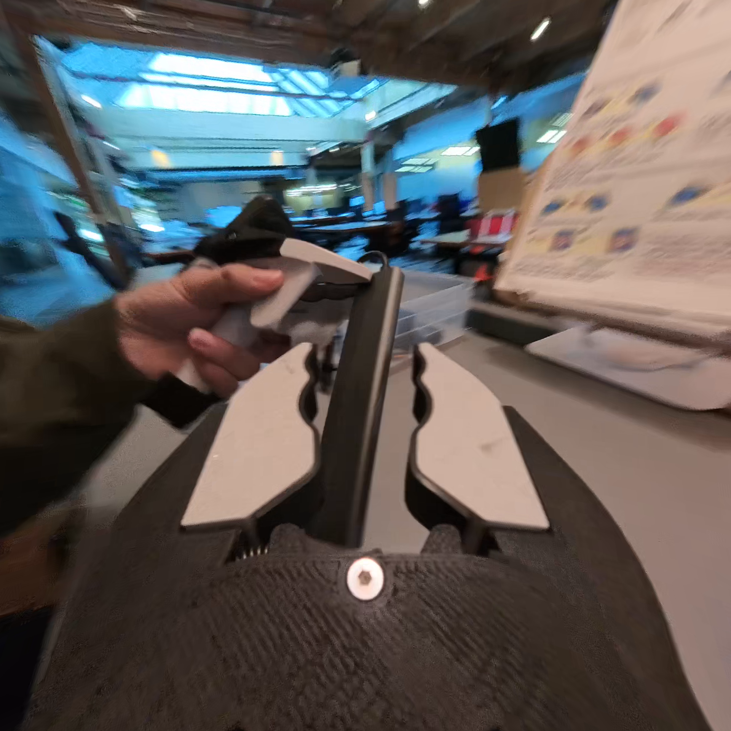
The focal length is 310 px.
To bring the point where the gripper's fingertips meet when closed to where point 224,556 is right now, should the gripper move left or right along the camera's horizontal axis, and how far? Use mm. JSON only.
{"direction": "left", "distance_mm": 26}

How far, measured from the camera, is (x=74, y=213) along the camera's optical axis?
14.464 feet

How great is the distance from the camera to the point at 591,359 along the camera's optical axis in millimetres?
450

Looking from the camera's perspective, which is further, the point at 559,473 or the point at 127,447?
the point at 127,447

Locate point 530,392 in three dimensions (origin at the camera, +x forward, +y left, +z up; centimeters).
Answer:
(39.6, -21.3, -3.5)

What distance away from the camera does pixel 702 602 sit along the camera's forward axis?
7.27 inches

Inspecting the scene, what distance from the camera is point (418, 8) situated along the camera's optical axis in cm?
440.7

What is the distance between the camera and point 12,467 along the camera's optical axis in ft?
0.61

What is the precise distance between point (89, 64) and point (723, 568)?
6.65 m

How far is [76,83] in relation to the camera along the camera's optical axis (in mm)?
4057

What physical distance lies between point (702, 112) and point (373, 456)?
496 millimetres

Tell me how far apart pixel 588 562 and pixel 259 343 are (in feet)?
0.69

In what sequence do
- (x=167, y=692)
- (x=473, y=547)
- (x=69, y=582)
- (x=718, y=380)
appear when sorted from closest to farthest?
(x=167, y=692)
(x=473, y=547)
(x=69, y=582)
(x=718, y=380)

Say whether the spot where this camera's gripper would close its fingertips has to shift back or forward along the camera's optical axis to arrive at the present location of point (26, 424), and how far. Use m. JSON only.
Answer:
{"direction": "forward", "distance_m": 0.039}

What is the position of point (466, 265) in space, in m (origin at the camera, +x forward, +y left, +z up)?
(2.691, -0.883, 0.873)

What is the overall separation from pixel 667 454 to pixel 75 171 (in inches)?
228.89

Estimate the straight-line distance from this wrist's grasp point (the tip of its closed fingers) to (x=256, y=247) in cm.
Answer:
10.1

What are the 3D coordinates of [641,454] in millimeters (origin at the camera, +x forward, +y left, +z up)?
(290, -261, -84)

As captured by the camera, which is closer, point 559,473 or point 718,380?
point 559,473

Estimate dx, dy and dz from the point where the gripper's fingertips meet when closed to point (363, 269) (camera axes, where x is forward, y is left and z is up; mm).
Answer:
(27, 2, 46)

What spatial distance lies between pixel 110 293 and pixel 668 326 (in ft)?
19.10

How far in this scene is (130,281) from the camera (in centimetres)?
338.4

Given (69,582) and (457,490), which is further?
(69,582)

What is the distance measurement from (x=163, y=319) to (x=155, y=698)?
0.642 feet

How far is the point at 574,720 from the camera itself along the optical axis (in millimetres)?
37

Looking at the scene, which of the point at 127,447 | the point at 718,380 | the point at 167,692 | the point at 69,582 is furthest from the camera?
the point at 718,380

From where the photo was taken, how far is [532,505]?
0.215ft
